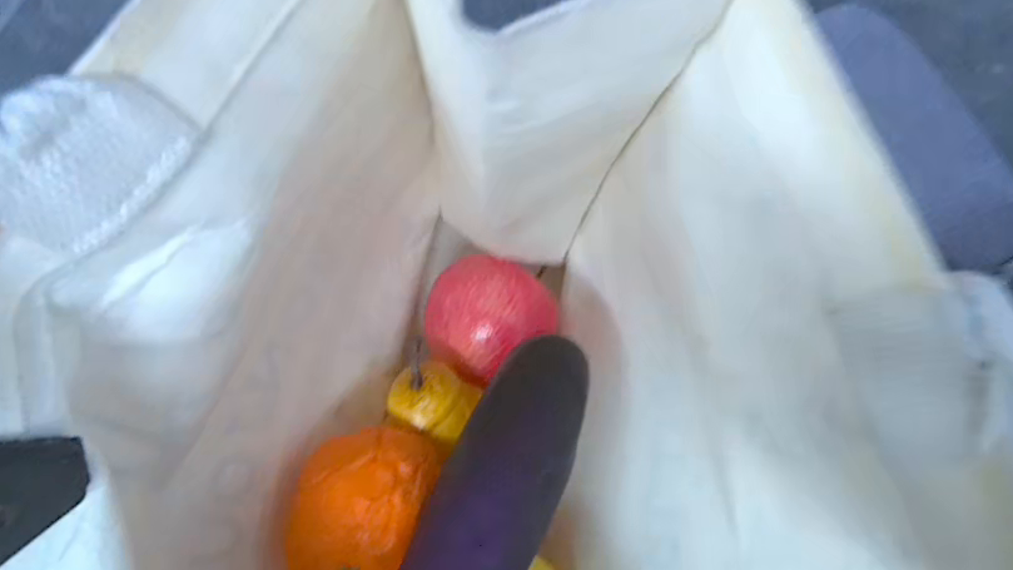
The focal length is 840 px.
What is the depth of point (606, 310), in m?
0.368
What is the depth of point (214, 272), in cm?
22.5
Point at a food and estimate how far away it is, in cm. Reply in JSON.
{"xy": [365, 481], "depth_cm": 32.1}
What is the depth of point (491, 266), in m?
0.387
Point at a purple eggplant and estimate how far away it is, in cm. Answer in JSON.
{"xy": [473, 544], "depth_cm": 30.3}
